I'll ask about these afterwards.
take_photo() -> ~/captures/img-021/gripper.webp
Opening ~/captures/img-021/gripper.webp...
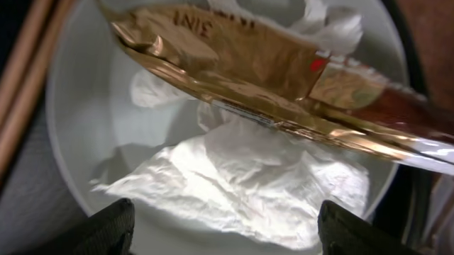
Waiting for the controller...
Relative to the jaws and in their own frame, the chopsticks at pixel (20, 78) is 12.5 centimetres to the left, 4.0 centimetres up and 6.6 centimetres forward.
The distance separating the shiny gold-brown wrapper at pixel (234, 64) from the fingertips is 6.3 centimetres.
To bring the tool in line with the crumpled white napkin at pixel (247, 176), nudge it right.
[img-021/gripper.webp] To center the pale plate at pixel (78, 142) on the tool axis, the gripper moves 8.5 centimetres to the left and 0.8 centimetres up.
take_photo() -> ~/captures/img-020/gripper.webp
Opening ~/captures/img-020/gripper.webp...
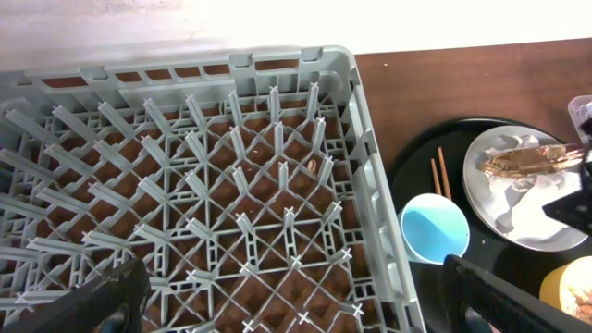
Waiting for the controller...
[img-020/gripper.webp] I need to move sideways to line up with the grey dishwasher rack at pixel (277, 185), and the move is 2.7 centimetres to the left.
